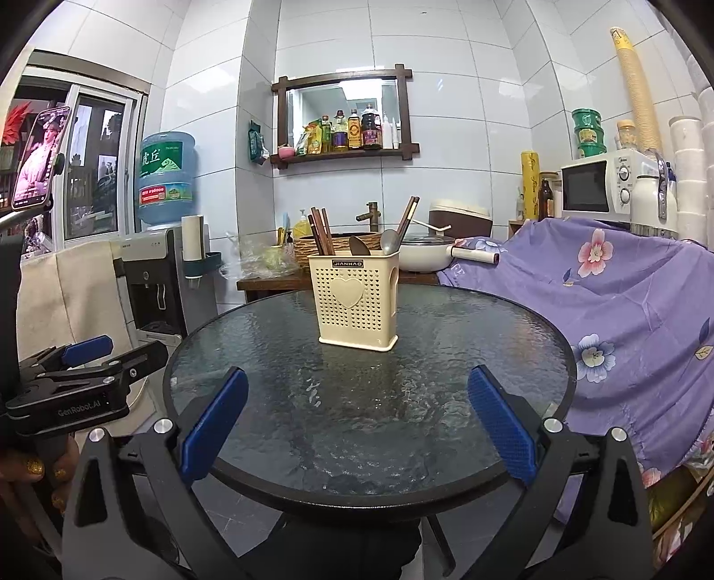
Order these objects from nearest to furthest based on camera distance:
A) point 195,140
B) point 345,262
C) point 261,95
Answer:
1. point 345,262
2. point 195,140
3. point 261,95

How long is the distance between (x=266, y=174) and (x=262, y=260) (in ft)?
1.727

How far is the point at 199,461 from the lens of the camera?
6.5cm

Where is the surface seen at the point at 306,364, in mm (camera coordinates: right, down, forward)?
(-77, 120, 412)

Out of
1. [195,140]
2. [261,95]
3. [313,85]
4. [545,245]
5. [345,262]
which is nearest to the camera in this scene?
[345,262]

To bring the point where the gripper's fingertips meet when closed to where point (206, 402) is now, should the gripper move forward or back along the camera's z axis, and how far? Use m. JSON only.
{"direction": "back", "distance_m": 0.046}

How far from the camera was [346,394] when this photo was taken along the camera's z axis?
0.334 m

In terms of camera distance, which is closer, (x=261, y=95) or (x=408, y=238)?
(x=408, y=238)

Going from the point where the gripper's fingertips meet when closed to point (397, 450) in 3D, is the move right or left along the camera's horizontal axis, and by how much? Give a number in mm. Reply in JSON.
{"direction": "right", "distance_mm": 38}

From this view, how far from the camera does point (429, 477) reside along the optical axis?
0.193 m

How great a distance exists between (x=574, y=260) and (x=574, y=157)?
0.571 metres

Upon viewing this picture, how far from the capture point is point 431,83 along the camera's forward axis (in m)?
1.166

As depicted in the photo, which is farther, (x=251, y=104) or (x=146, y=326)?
(x=251, y=104)

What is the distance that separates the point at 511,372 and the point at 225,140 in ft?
4.191

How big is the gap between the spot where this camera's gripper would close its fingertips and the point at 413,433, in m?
0.178

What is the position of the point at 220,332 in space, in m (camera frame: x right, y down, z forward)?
(-0.297, 0.098, 0.544)

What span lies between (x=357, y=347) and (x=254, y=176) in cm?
108.1

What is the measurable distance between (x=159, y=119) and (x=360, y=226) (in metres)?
1.286

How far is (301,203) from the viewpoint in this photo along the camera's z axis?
4.640 feet

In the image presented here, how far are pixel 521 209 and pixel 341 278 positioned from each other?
1269 mm

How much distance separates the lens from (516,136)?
1.181 m

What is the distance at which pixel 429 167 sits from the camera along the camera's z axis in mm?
1299

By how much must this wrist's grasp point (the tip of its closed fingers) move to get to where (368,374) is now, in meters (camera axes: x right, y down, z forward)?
(0.016, 0.087, 0.247)

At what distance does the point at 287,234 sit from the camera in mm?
1331

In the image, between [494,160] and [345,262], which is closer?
[345,262]

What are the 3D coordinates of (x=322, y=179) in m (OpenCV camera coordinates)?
(-0.179, -0.575, 1.372)

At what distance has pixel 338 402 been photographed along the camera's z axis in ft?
1.039
